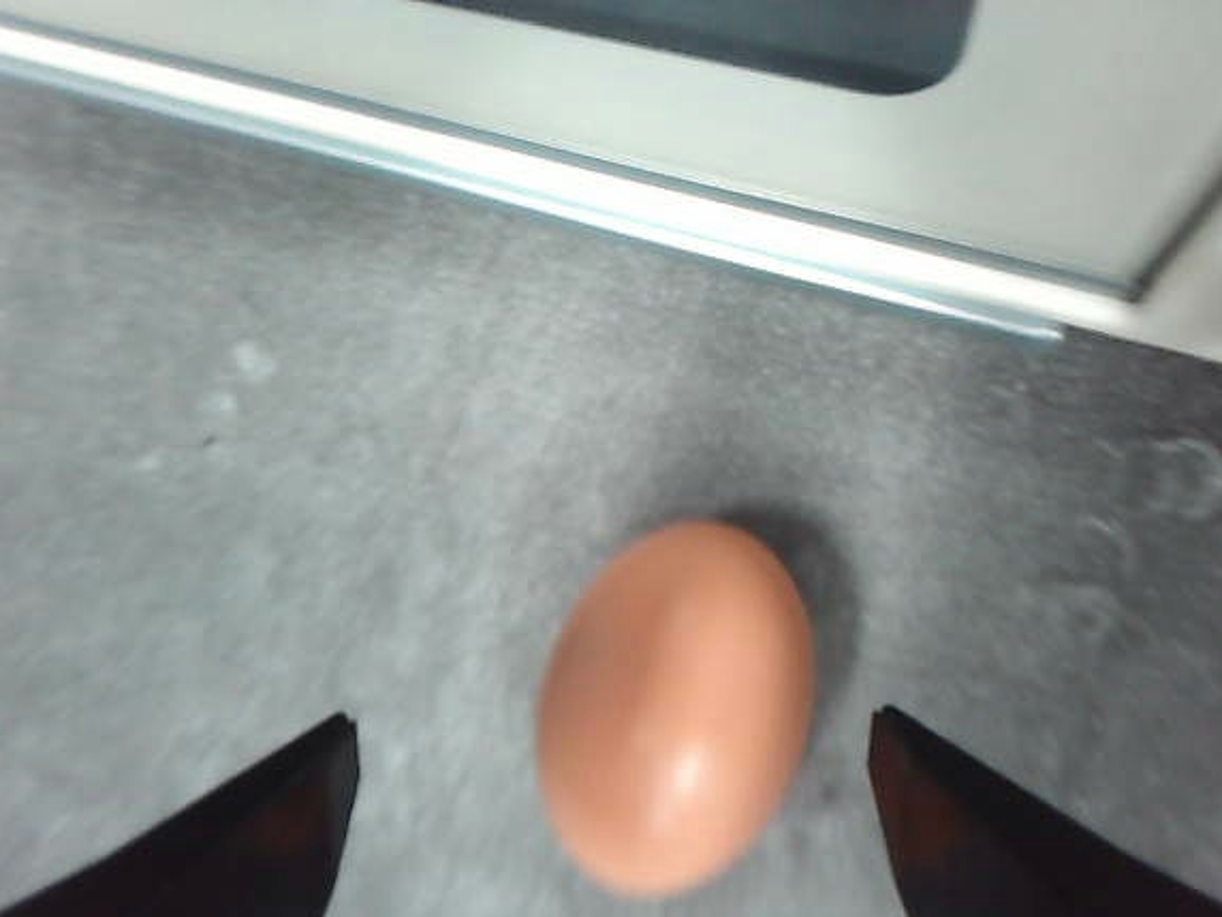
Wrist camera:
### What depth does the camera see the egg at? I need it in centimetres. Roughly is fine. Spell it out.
fifteen centimetres

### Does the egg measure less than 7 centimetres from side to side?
yes

